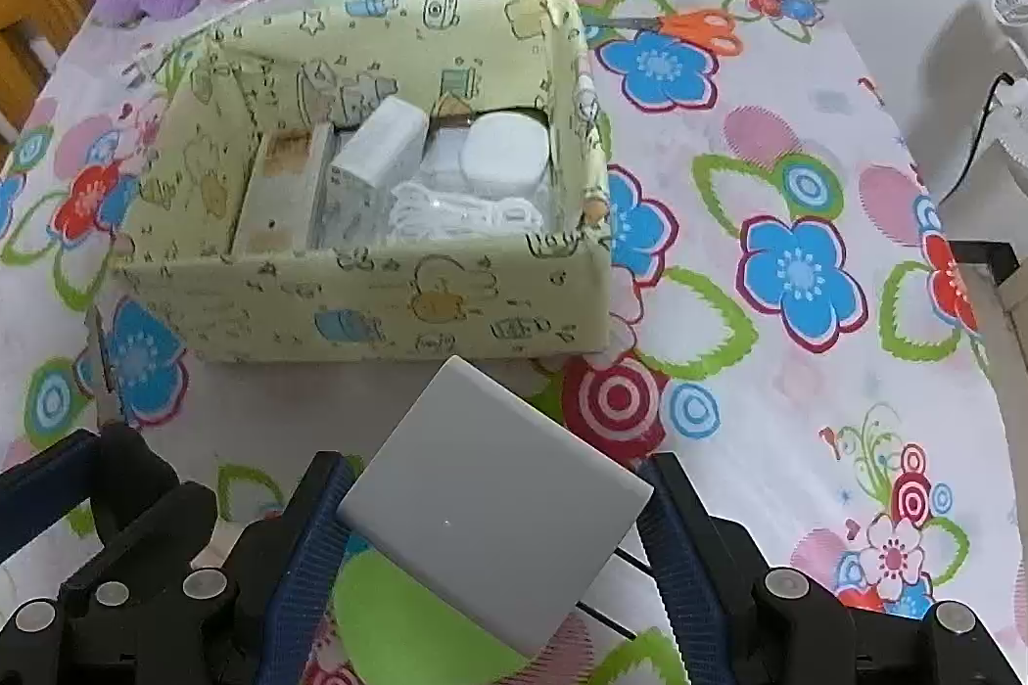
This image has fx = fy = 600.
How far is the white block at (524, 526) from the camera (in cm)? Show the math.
Actual size ≈ 4.4 cm
Opposite edges: (393, 433), (595, 577)
Apparent size = √((595 − 393)² + (577 − 433)²) = 248 px
Distance = focal length × actual size ÷ apparent size = 600 × 4.4 ÷ 248 = 10.6 cm
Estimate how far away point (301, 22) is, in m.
0.27
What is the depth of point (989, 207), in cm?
92.2
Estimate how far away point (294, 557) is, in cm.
8.2
